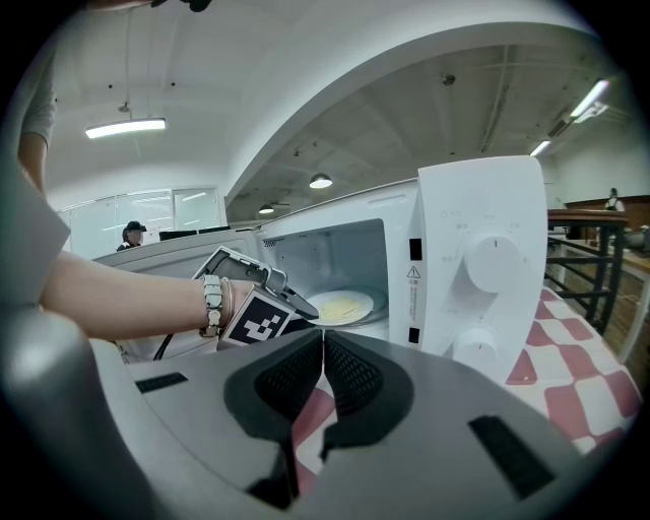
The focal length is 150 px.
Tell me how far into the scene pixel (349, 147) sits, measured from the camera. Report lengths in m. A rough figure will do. 3.46
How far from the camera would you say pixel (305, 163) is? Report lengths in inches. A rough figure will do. 148
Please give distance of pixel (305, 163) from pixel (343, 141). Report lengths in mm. 1178
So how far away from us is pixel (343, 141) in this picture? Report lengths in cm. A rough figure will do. 319
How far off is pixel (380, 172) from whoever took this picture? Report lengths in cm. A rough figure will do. 470
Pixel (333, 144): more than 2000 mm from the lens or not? Yes
